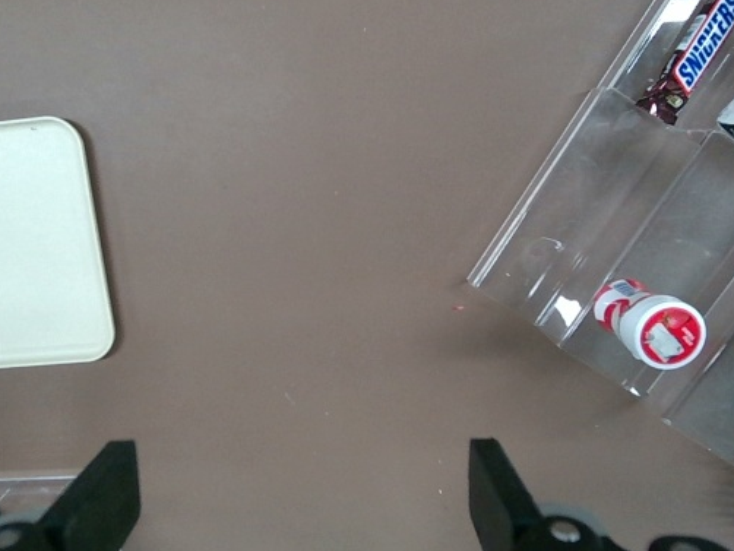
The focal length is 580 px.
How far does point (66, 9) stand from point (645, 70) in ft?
1.825

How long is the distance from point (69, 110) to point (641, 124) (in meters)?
0.561

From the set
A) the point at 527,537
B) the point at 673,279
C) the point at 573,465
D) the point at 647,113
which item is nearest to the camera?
the point at 527,537

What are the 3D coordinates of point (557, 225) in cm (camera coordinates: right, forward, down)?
(19.0, 58.6, -5.0)

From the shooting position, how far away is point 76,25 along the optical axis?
1.814ft

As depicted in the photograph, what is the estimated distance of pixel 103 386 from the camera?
63.6 cm

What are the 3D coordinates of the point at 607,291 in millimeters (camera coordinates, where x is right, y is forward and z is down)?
(199, 492, 13)

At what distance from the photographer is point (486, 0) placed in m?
0.542

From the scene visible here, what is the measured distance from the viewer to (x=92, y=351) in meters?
0.622

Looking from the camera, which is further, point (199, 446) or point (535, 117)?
point (199, 446)

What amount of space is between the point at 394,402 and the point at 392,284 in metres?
0.132

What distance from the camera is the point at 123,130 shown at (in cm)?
57.4

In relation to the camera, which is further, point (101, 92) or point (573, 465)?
point (573, 465)

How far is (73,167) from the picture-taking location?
0.579 metres

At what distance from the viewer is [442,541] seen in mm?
673

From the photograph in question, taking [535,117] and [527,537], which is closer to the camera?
[527,537]

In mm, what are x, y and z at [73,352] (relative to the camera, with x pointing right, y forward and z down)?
(-318, 625, 84)

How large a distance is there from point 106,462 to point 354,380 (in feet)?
1.669

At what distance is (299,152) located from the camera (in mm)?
576

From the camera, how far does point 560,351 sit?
0.619m

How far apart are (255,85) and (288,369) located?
0.298m

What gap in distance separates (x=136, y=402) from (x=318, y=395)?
0.201 metres

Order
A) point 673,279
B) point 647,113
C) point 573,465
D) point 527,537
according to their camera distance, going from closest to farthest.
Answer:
point 527,537, point 647,113, point 673,279, point 573,465
